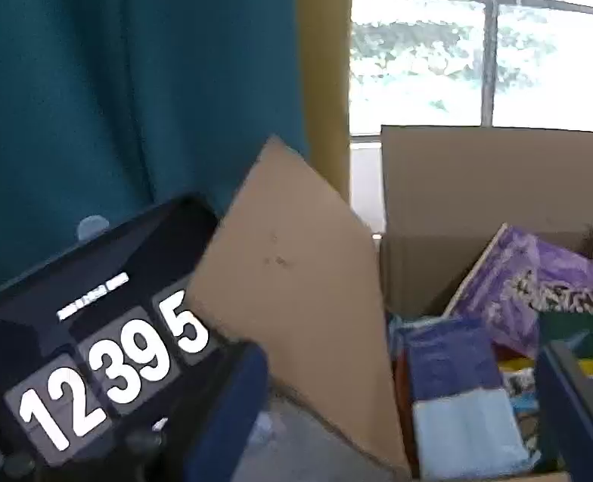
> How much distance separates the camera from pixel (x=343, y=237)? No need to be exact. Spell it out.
Thirty centimetres.
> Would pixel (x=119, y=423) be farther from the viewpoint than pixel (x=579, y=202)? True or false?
False.
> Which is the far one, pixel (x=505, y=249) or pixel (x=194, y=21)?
Pixel (x=505, y=249).
